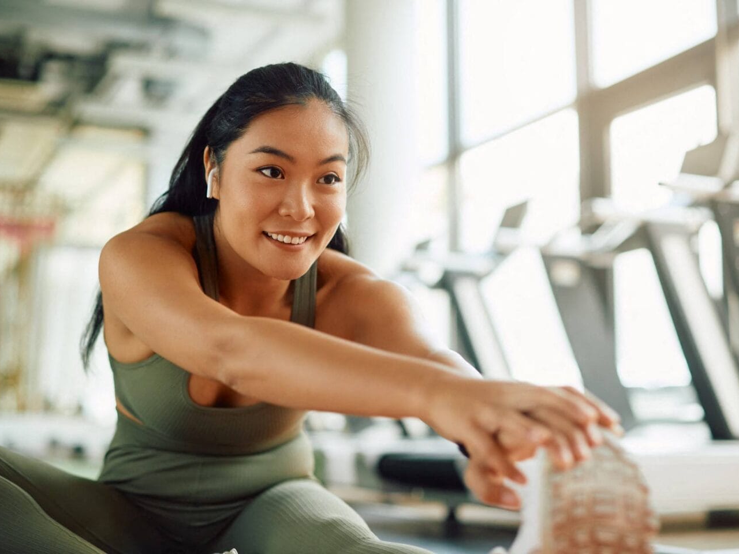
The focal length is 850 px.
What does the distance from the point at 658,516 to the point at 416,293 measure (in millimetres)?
3471

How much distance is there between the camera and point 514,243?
456 centimetres

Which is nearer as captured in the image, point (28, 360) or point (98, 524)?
point (98, 524)

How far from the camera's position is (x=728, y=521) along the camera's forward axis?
3.20 metres

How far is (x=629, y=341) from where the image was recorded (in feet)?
15.8

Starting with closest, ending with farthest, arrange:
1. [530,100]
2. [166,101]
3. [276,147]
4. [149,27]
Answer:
[276,147], [530,100], [149,27], [166,101]

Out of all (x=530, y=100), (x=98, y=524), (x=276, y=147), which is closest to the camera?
(x=276, y=147)

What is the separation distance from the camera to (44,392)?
7955 millimetres

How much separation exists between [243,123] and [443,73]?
20.1 ft

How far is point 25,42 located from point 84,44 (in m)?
0.57

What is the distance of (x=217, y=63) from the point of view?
7.49 metres

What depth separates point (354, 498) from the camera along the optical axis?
435 centimetres

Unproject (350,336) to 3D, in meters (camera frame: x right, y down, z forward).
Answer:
(-0.03, 0.10, 1.36)

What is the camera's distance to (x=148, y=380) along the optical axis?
1323 mm

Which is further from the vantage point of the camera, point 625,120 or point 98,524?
point 625,120

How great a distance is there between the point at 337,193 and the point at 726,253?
2711mm

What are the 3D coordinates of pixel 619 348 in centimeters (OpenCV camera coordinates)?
(143, 41, 487)

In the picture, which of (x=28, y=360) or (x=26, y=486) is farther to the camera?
(x=28, y=360)

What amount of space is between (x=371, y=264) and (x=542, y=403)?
479 centimetres

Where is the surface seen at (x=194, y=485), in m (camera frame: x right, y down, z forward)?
(-0.29, 0.34, 1.38)

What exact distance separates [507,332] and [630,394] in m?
1.23

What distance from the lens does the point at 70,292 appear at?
312 inches

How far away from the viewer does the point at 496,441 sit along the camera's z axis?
71 cm
